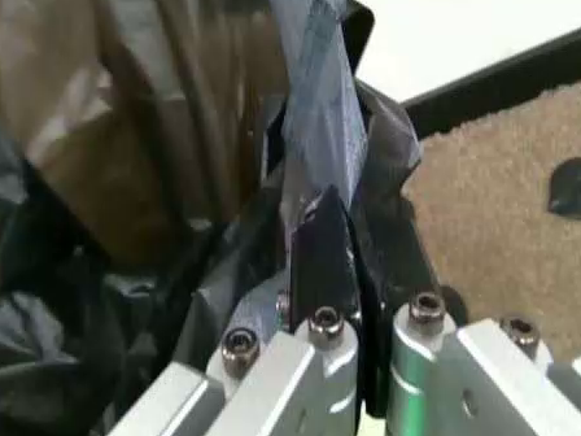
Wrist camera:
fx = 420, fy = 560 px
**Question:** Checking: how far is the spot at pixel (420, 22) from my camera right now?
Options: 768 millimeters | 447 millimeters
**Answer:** 447 millimeters

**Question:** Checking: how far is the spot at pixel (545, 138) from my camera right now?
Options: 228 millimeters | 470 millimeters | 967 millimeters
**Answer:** 470 millimeters

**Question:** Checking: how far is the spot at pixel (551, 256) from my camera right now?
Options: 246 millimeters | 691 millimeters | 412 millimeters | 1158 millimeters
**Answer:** 412 millimeters

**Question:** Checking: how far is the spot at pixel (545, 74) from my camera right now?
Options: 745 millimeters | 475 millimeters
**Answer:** 475 millimeters

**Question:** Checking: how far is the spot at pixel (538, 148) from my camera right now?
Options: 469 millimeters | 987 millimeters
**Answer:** 469 millimeters

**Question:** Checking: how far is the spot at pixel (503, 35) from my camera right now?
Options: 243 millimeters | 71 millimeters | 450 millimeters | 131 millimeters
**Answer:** 450 millimeters

